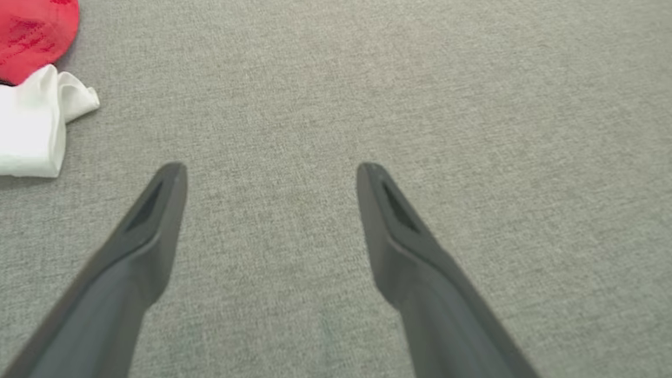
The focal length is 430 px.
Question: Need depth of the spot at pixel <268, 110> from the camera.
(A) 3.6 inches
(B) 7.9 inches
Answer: B

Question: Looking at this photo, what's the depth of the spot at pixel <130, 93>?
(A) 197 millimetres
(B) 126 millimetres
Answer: A

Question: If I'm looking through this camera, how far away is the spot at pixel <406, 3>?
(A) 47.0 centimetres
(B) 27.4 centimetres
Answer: B

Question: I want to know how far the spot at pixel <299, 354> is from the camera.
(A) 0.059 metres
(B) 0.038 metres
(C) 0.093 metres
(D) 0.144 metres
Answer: D

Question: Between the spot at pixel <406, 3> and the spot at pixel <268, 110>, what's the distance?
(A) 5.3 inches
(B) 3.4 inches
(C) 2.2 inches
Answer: A

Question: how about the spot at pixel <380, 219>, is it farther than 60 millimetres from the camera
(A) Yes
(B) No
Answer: A

